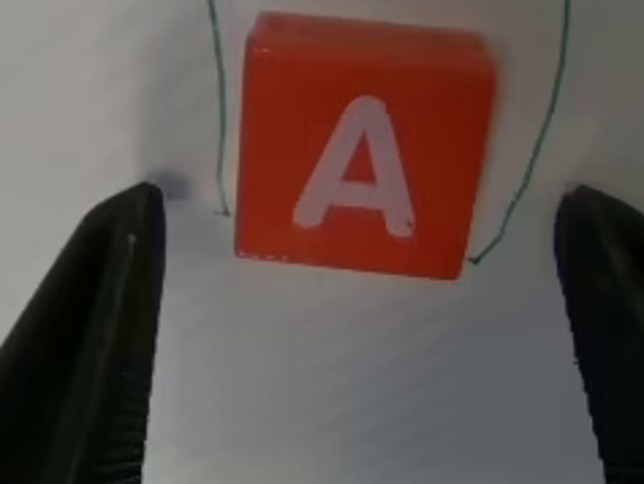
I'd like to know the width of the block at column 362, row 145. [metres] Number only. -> 0.029
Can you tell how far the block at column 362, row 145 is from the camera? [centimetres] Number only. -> 10.5
